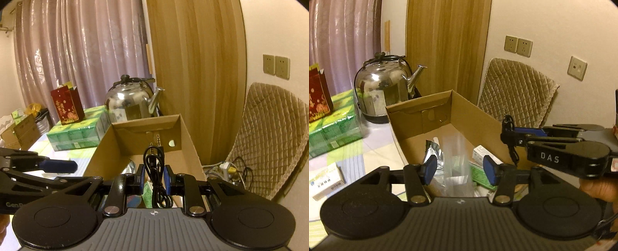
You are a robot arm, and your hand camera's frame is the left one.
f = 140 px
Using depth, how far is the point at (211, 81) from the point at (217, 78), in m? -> Roughly 0.038 meters.
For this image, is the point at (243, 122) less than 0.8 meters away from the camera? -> Yes.
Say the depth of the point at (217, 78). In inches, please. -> Roughly 25.1 inches.
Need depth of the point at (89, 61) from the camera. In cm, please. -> Roughly 126.6 centimeters.
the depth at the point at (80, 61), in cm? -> Roughly 126.4 centimeters.
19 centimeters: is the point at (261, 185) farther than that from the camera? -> Yes.
